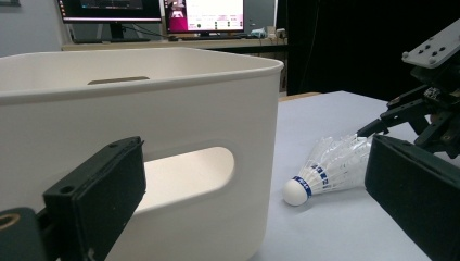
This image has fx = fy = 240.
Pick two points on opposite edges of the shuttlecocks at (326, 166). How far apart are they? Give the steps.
Physical size ≈ 5.9 cm
Opposite edges: (319, 141), (333, 190)
Size in the image = √((333 - 319)² + (190 - 141)²) = 51 px
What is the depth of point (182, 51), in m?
0.31
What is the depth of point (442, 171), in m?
0.06
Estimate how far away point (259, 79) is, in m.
0.12
